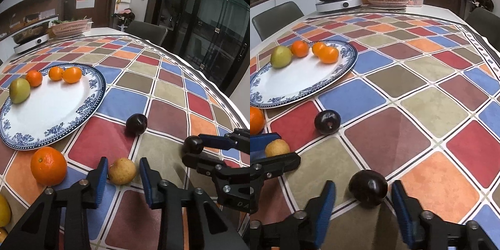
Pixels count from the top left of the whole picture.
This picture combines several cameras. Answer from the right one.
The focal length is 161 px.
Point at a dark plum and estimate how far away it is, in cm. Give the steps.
Position in the image: (368, 188)
Opposite edges: (354, 174), (382, 200)
Apparent size = √((382 - 354)² + (200 - 174)²) = 38 px
Real size ≈ 2.9 cm
Depth = focal length × real size / apparent size = 161 × 2.9 / 38 = 12.3 cm
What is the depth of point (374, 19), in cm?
42.3
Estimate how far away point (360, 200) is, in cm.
11.8
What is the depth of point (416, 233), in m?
0.066
